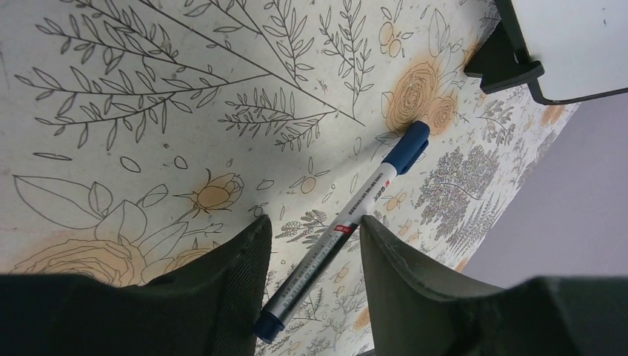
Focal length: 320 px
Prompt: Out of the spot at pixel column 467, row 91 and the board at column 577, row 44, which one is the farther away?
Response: the spot at pixel column 467, row 91

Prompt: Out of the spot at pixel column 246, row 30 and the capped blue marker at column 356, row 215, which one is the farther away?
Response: the capped blue marker at column 356, row 215

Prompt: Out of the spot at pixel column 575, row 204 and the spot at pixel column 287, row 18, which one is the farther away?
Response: the spot at pixel column 575, row 204

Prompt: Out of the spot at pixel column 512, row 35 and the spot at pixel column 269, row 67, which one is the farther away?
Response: the spot at pixel column 512, row 35

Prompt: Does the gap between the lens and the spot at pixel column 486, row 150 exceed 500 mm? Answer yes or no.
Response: no

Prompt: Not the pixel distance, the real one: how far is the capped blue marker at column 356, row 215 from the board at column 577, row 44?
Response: 140 mm

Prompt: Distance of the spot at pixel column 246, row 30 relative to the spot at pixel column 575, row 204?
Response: 552 mm

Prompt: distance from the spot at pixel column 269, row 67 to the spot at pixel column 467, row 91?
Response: 157 mm

